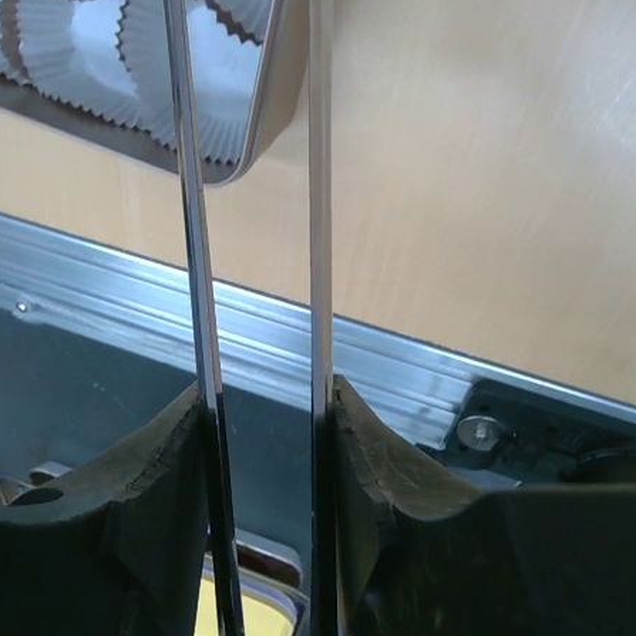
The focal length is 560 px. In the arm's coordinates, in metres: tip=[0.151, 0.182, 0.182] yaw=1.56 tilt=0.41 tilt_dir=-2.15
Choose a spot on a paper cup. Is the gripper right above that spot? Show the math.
Paper cup: at (224, 63)
Spot straight below the gripper: (391, 170)
Offset right in the image ≈ -0.074 m
Offset up in the image ≈ 0.045 m
Image right, in the arm's axes = (cos(yaw), sin(yaw)) = (cos(1.56), sin(1.56)) = (0.011, 1.000)
Image up, in the arm's axes = (-sin(yaw), cos(yaw)) = (-1.000, 0.011)
Move = offset right · image right + offset up · image up = -0.074 · (0.011, 1.000) + 0.045 · (-1.000, 0.011) = (-0.046, -0.074) m
Goal = tip + move = (0.151, 0.182) + (-0.046, -0.074) = (0.105, 0.108) m
Length of the move = √((-0.046)² + (-0.074)²) = 0.087 m
Lined up (within 0.02 m)? 0.087 ≥ 0.02, so no
